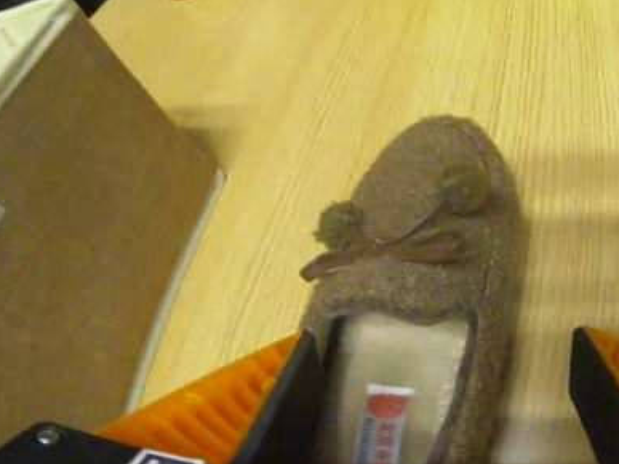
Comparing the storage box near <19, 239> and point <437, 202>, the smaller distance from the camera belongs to point <437, 202>.
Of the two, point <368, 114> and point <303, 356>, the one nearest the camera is point <303, 356>.
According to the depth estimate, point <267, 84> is 40.8 cm from the camera.
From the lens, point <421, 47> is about 36.0 cm away.
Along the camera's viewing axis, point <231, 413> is 11.8 cm out.
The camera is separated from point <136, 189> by 29.9 cm.
